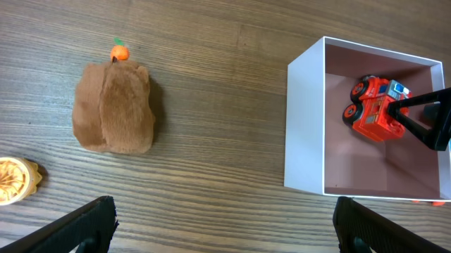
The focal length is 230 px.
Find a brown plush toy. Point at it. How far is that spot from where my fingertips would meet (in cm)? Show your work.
Where the fingertips would meet: at (223, 207), depth ~ 9.5 cm
Brown plush toy: at (113, 118), depth ~ 21.9 cm
Ahead = object depth - fingertip depth = 21.9 - 9.5 = 12.4 cm
Right of the fingertips ~ -10.7 cm
Down from the fingertips ~ -4.2 cm
Total distance = sqrt(ahead**2 + right**2 + down**2) = sqrt(12.4**2 + (-10.7)**2 + (-4.2)**2) = 16.9 cm
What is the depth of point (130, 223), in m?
0.284
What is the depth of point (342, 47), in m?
0.300
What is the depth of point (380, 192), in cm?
35.1
